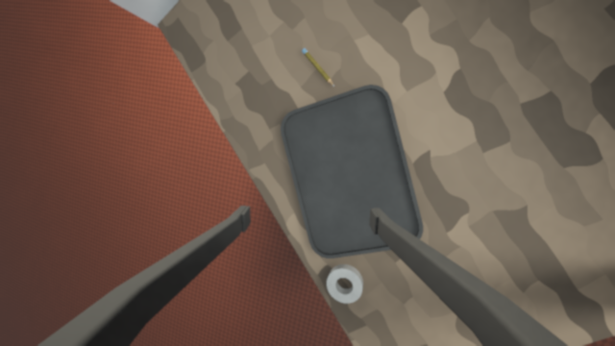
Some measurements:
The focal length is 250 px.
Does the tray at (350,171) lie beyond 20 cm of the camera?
yes
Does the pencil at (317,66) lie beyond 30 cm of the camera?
yes
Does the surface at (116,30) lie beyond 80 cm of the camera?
yes
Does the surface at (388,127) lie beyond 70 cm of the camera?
no
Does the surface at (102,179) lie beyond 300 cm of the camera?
no
